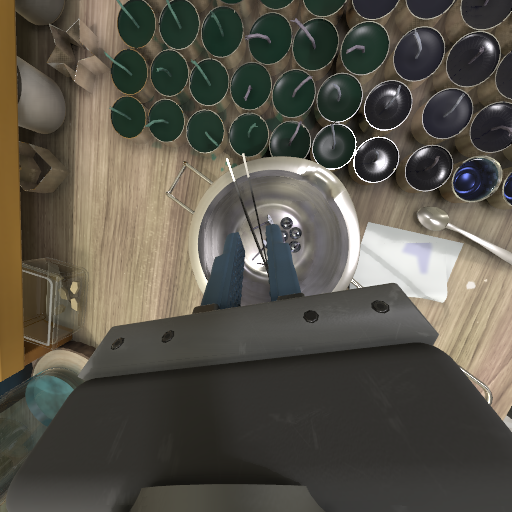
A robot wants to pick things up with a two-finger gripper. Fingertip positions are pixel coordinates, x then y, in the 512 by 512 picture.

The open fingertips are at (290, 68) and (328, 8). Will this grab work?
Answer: Yes

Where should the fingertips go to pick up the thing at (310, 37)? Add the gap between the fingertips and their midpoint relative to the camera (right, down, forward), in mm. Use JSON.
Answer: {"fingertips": [[293, 51], [315, 20]], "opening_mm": 26, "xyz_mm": [40, -184, 160]}

